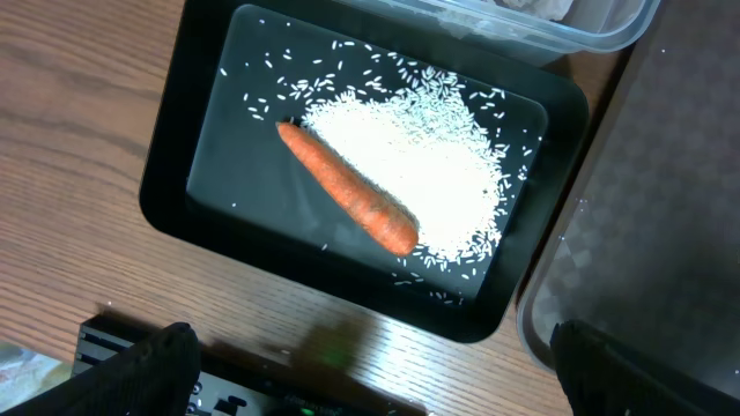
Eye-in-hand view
1. Can you measure point (417, 179) to point (544, 132)?
Options: 3.8 in | 8.0 in | 2.6 in | 5.5 in
3.8 in
2. How far back from the lens is point (703, 249)?
Options: 10.6 in | 15.7 in
10.6 in
3. Point (545, 44) and point (557, 201): distance?
Options: 8.5 in | 4.7 in
4.7 in
4. Which is closer to where the photo was taken from, point (115, 119) or point (545, 44)?
Options: point (545, 44) | point (115, 119)
point (545, 44)
5. Point (544, 132) — depth?
Options: 10.7 in | 16.3 in | 7.0 in | 4.5 in
10.7 in
6. Depth to point (417, 179), please.
Options: 11.2 in | 23.9 in | 51.1 in
11.2 in
